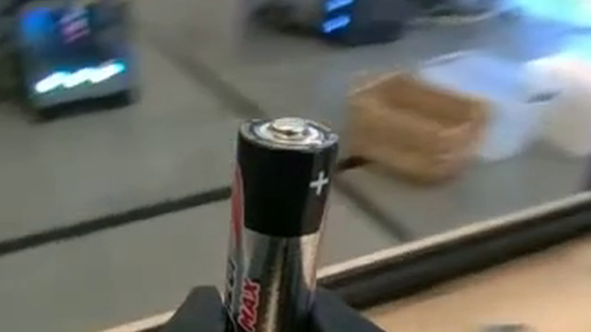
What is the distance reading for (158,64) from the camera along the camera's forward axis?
3059 millimetres

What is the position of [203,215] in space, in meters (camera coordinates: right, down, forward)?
(-0.305, 0.163, 1.898)

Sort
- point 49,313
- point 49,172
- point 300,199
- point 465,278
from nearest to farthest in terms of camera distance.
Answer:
point 300,199 < point 465,278 < point 49,313 < point 49,172

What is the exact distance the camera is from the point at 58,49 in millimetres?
2336

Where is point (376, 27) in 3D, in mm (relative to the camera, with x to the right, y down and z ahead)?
(445, -782, 3532)

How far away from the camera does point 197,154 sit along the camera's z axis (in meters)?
2.255

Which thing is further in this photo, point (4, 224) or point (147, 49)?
point (147, 49)

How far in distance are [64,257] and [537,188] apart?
168.4 centimetres

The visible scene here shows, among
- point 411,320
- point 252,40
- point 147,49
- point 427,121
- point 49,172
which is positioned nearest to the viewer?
point 411,320

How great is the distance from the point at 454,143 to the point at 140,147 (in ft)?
3.770

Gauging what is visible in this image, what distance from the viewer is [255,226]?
0.083m

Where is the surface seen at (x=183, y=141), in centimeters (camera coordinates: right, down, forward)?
(-45.5, -9.7, 233.6)

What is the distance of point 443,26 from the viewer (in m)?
4.020

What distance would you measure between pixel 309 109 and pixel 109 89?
0.902 meters

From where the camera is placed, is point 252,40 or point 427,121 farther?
point 252,40

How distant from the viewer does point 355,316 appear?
0.092 meters

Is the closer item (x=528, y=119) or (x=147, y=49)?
(x=528, y=119)

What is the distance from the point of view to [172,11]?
3.860m

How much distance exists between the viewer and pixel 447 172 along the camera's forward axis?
7.085 feet

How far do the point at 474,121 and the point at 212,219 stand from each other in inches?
38.85

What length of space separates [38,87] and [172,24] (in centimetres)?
145.7

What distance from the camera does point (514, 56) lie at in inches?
140.56

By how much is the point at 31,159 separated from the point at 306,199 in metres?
2.246
